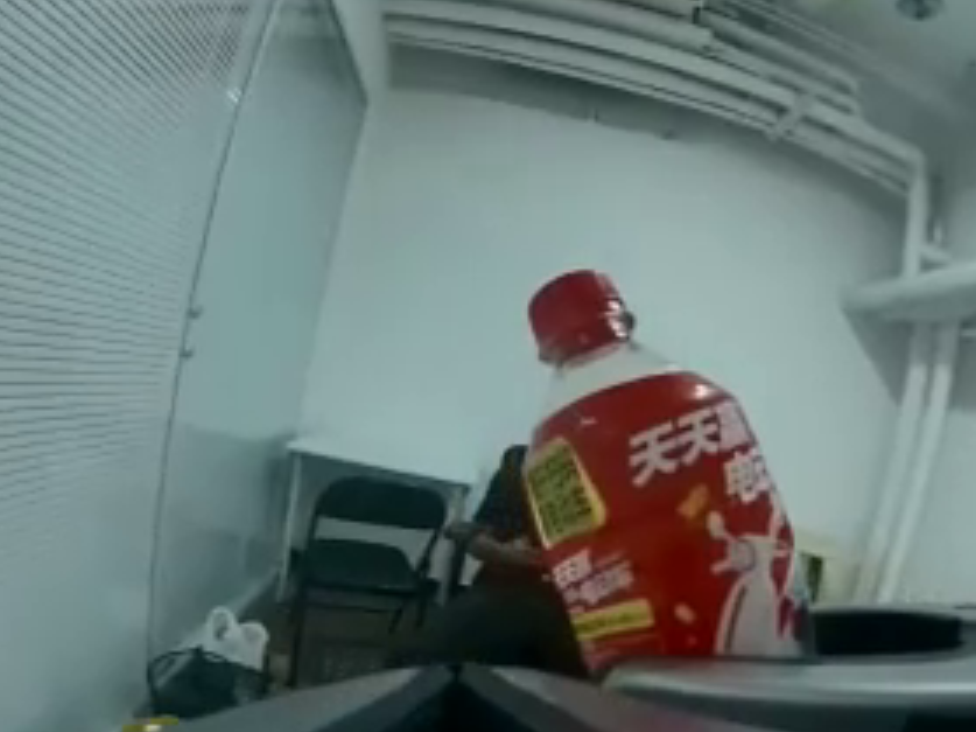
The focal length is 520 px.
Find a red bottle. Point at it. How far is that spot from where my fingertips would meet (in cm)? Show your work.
Where the fingertips would meet: pixel (485, 658), depth ≈ 11.0 cm
Red bottle: pixel (662, 520), depth ≈ 10.9 cm
Ahead = object depth − fingertip depth = 10.9 − 11.0 = -0.1 cm
Right of the fingertips ≈ 3.9 cm
Down from the fingertips ≈ -3.1 cm
Straight-line distance = √(ahead² + right² + down²) = √((-0.1)² + 3.9² + (-3.1)²) = 5.0 cm
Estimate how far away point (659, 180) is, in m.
2.252
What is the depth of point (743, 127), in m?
2.246
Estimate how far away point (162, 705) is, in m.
1.116
